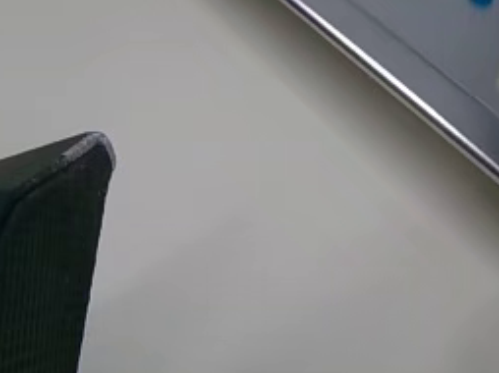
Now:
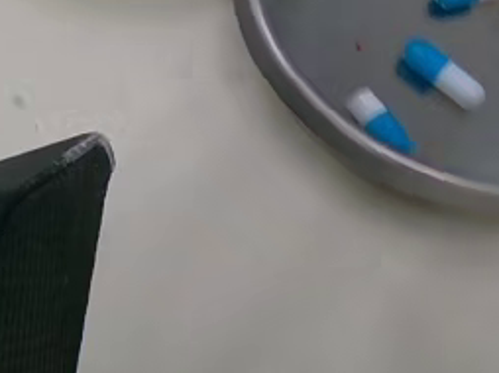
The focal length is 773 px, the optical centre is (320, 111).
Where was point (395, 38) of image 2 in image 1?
out of view
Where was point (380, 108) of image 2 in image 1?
out of view
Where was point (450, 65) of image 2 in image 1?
out of view
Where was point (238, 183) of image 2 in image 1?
out of view
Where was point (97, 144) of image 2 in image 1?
on the gripper
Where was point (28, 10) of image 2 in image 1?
out of view
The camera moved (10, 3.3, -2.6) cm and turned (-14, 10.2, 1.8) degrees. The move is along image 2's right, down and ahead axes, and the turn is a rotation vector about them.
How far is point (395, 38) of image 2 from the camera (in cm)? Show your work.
Match in image 1: out of view, so can't triangulate
Depth by eye: about 20.2 cm
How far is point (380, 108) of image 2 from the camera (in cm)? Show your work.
Match in image 1: out of view, so can't triangulate
Depth by eye: about 18.7 cm
